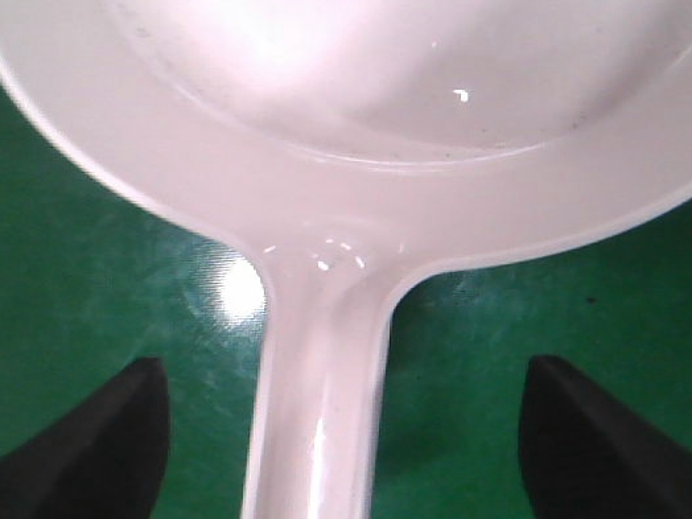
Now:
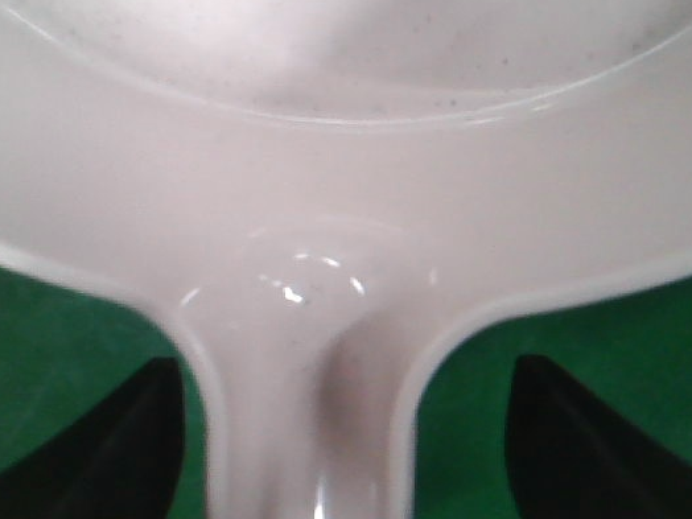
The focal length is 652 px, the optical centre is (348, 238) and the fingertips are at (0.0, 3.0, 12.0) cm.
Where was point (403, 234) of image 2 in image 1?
[390, 230]
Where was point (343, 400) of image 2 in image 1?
[346, 325]
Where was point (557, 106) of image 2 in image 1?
[517, 161]
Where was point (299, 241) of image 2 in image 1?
[329, 231]
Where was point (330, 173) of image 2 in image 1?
[356, 192]
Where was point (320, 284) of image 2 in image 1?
[342, 261]
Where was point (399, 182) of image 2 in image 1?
[401, 201]
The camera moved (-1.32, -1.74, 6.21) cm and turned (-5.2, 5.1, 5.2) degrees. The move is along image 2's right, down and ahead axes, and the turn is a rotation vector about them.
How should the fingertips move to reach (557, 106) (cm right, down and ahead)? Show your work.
In image 1: (517, 161)
Lens distortion: small
Without the rotation = (517, 161) rotated by (5.2, -5.1, -5.2) degrees = (448, 90)
Parallax in x = 448 - 557 = -109 px
Pixels from centre = 448 - 348 = 100 px
Depth = (focal length · move right - pixels from centre · move ahead) / parallax = (652 · (-1.32) - 100 · 6.21) / (-109) = (-860.64 - 621) / (-109) = -1481.64 / (-109) = 13.6 cm
Right of the camera = (x - centre x) · depth / focal length = (557 - 348) · 13.6 / 652 = 4.4 cm
Down from the camera = (y - centre y) · depth / focal length = (106 - 238) · 13.6 / 652 = -2.8 cm
Offset = (right, down, depth) - fingertips = (4.4, -2.8, 13.6) - (0.0, 3.0, 12.0) = (4.4, -5.8, 1.6) cm
Between the fingers? no
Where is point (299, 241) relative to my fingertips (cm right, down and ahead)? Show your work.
In image 1: (329, 231)
Lens distortion: small
Without the rotation = (329, 231) rotated by (5.2, -5.1, -5.2) degrees = (267, 176)
Parallax in y = 176 - 241 = -65 px
Pixels from centre = 176 - 238 = -62 px
Depth = (focal length · move down - pixels from centre · move ahead) / parallax = (652 · (-1.74) - (-62) · 6.21) / (-65) = (-1134.48 - (-385.02)) / (-65) = -749.46 / (-65) = 11.5 cm
Right of the camera = (x - centre x) · depth / focal length = (299 - 348) · 11.5 / 652 = -0.9 cm
Down from the camera = (y - centre y) · depth / focal length = (241 - 238) · 11.5 / 652 = 0.1 cm
Offset = (right, down, depth) - fingertips = (-0.9, 0.1, 11.5) - (0.0, 3.0, 12.0) = (-0.9, -2.9, -0.5) cm
Between the fingers? no
